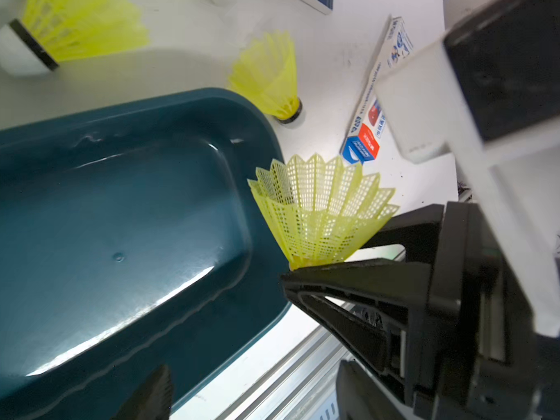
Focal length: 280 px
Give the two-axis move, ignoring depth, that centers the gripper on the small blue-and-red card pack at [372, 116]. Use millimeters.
Right: 140 millimetres; up: 40 millimetres.

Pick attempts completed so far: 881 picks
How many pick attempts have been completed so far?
881 picks

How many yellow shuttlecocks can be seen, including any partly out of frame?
Three shuttlecocks

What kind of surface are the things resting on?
They are resting on a plain white surface, like a tabletop.

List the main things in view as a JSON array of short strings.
["yellow shuttlecocks", "dark teal tray", "narrow white box with blue and red markings", "black gripper"]

